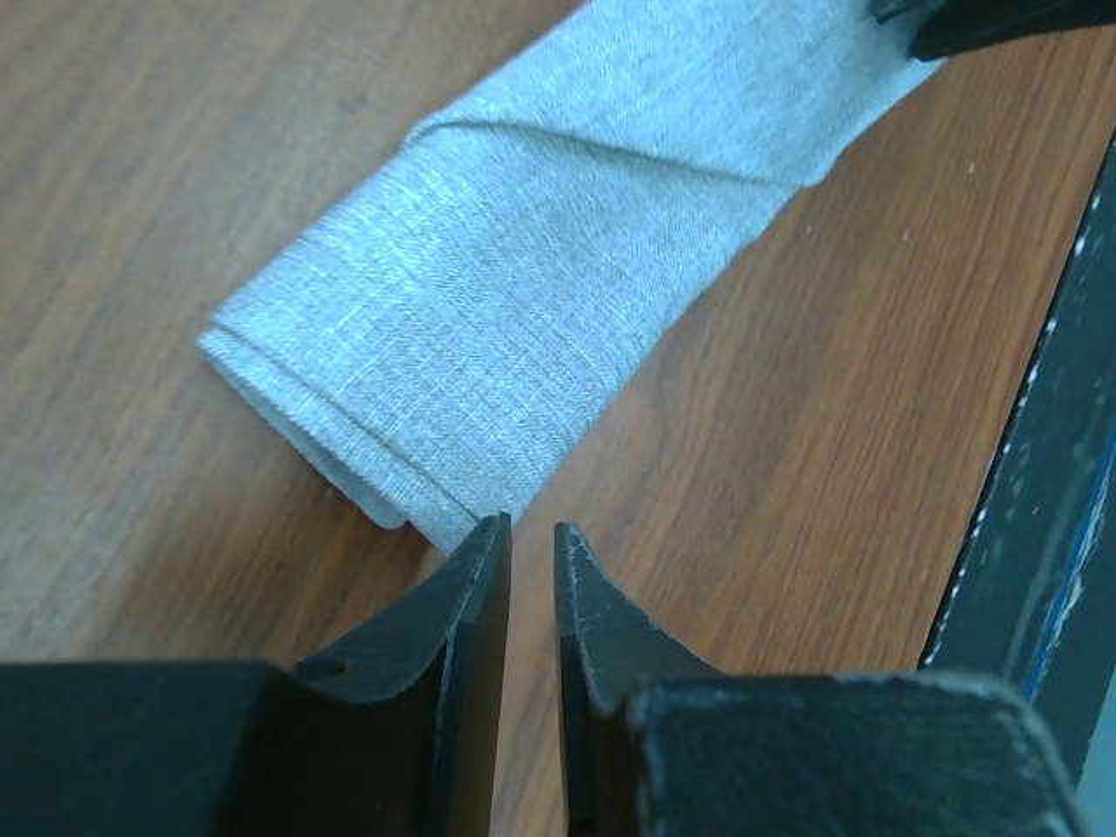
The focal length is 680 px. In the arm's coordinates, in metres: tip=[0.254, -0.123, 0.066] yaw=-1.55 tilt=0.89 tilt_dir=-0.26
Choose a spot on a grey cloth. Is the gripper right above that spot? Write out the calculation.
Grey cloth: pixel (447, 330)
Where the gripper would land: (489, 512)
Gap right in the image ≈ -0.012 m
Gap up in the image ≈ 0.048 m
Image right, in the arm's axes = (cos(yaw), sin(yaw)) = (cos(-1.55), sin(-1.55)) = (0.021, -1.000)
Image up, in the arm's axes = (-sin(yaw), cos(yaw)) = (1.000, 0.021)
Move = gap right × image right + gap up × image up = -0.012 × (0.021, -1.000) + 0.048 × (1.000, 0.021) = (0.048, 0.013) m
Goal = tip + move = (0.254, -0.123) + (0.048, 0.013) = (0.302, -0.110) m
Distance to move = √(0.048² + 0.013²) = 0.050 m
Lined up (within 0.02 m)? 0.050 ≥ 0.02, so no
